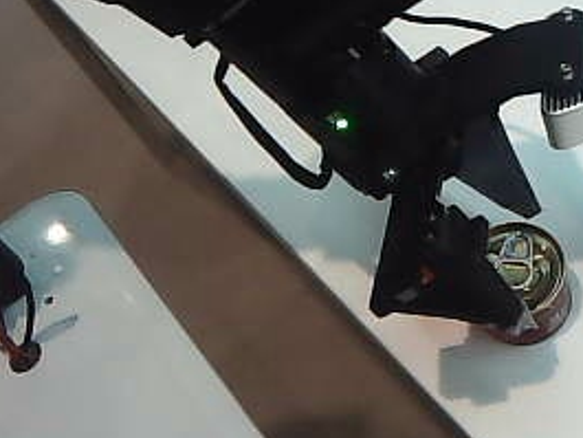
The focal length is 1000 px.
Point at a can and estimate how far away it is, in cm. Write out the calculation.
Location: (529, 256)
Edge pixels: (529, 225), (529, 344)
Size in pixels = 344 - 225 = 119 px
Real size ≈ 6.1 cm
Distance = focal length · real size / size in pixels = 1000 · 6.1 / 119 = 51.3 cm
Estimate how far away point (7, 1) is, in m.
2.154
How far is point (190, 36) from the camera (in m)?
0.416
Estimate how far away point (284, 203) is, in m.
0.618
